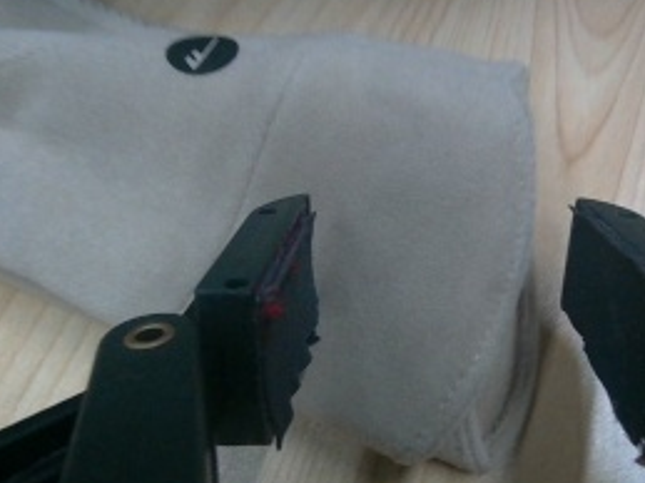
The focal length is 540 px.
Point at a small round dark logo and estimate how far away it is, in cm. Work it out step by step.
Pixel: (197, 53)
Edges: (167, 58), (234, 52)
Apparent span = sqrt((234 - 167)**2 + (58 - 52)**2) = 67 px
Real span ~ 1.8 cm
Distance from the camera = focal length * real span / apparent span = 540 * 1.8 / 67 = 14.5 cm
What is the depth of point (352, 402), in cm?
9.1
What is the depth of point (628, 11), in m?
0.157
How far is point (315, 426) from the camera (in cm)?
10.8
